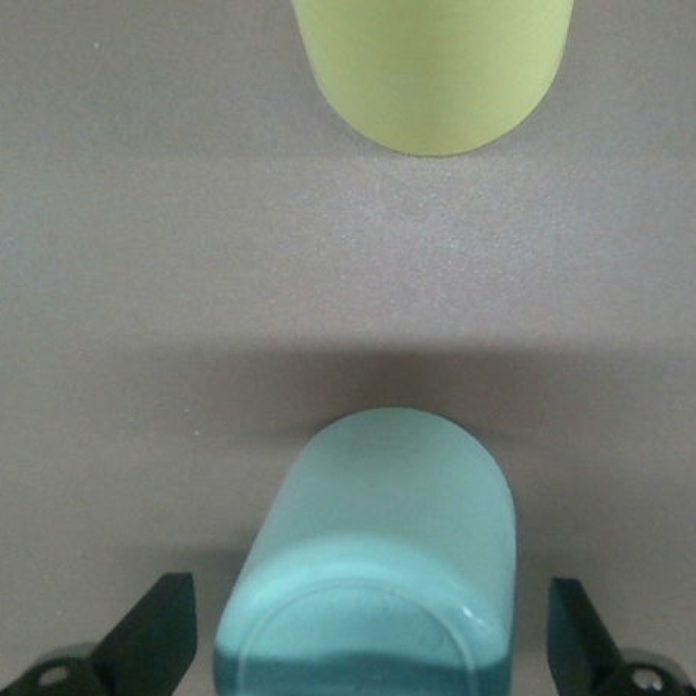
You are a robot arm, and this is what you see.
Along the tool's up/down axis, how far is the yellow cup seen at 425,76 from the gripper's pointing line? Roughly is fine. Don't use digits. Up: thirteen centimetres
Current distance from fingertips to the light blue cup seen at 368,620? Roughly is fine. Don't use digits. Six centimetres
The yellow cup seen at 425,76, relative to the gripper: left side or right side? Right
